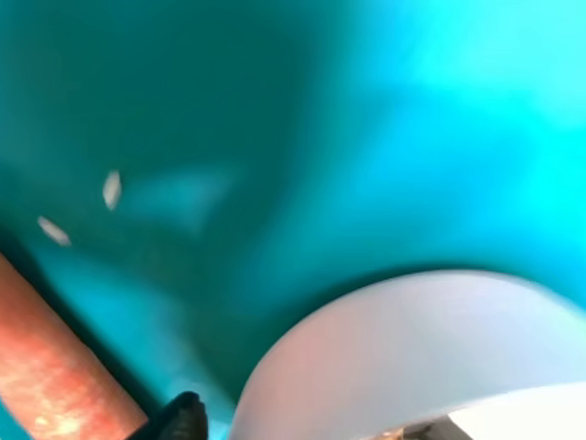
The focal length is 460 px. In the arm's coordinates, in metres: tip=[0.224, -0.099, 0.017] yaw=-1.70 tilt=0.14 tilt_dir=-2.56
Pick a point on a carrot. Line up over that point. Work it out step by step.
Carrot: pixel (62, 395)
Going straight down, the gripper lands at: (295, 340)
Gap right in the image ~ -0.052 m
Gap up in the image ~ -0.002 m
Image right, in the arm's axes = (cos(yaw), sin(yaw)) = (cos(-1.70), sin(-1.70)) = (-0.129, -0.992)
Image up, in the arm's axes = (-sin(yaw), cos(yaw)) = (0.992, -0.129)
Move = gap right * image right + gap up * image up = -0.052 * (-0.129, -0.992) + (-0.002) * (0.992, -0.129) = (0.005, 0.052) m
Target = tip + move = (0.224, -0.099) + (0.005, 0.052) = (0.229, -0.047) m
Length of the move = sqrt(0.005**2 + 0.052**2) = 0.052 m
Lined up before the move (within 0.02 m)? 0.052 >= 0.02, so no
